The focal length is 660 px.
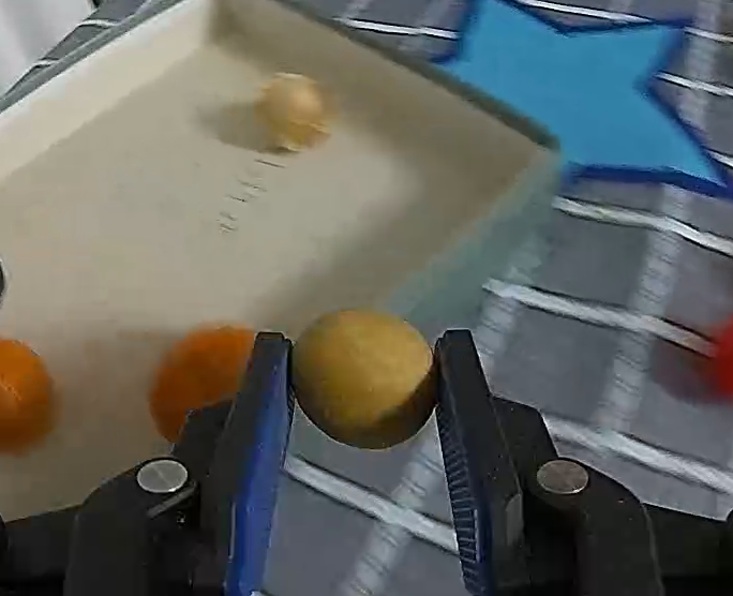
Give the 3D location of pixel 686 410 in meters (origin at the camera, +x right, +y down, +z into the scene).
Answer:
(0.089, 0.035, 0.170)

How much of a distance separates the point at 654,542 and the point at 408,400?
0.166 feet

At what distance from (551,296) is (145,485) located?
149mm

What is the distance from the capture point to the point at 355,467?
7.17 inches

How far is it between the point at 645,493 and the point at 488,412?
92 millimetres

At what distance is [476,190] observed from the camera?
0.721 ft

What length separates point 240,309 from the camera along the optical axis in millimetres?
215

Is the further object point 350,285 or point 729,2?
point 729,2

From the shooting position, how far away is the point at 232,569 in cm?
7.3

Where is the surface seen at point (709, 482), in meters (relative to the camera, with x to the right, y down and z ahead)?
(0.091, 0.053, 0.157)

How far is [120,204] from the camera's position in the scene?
253 millimetres

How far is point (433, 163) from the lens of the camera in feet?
0.757

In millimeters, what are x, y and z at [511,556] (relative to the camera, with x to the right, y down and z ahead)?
(17, 31, 73)

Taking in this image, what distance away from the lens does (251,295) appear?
21.8 cm

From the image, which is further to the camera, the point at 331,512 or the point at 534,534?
the point at 331,512

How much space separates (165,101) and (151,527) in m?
0.253

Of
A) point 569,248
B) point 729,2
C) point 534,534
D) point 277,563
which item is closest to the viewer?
point 534,534

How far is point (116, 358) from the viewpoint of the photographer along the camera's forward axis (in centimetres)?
21.3

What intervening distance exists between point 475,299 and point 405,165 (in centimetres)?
6.2

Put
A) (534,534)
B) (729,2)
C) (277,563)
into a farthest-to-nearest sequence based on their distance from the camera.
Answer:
1. (729,2)
2. (277,563)
3. (534,534)

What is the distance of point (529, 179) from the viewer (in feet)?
0.603

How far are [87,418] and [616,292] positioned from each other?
6.80 inches
